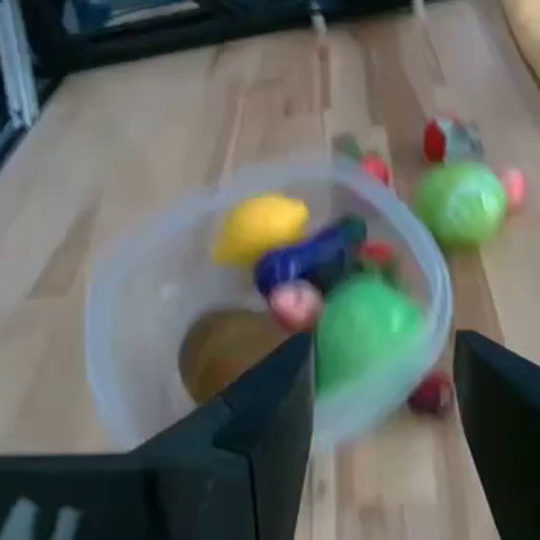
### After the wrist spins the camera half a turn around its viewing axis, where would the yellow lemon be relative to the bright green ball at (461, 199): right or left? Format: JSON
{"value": "right"}

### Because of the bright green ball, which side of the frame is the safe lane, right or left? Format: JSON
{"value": "left"}

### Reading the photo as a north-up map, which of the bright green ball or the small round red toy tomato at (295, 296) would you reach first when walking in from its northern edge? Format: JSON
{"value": "the bright green ball"}

